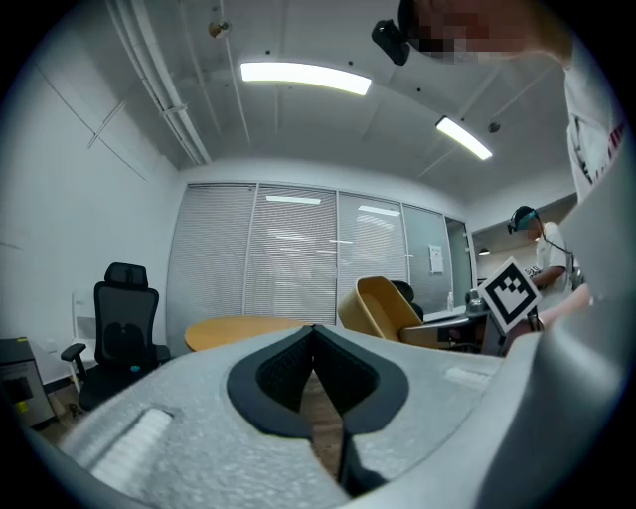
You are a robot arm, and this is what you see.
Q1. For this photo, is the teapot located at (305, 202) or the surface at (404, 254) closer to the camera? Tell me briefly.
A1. I can't find the teapot in this picture.

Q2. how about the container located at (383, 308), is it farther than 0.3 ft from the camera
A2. yes

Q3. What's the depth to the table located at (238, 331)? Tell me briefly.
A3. The estimated depth of the table located at (238, 331) from the camera is 3 ft.

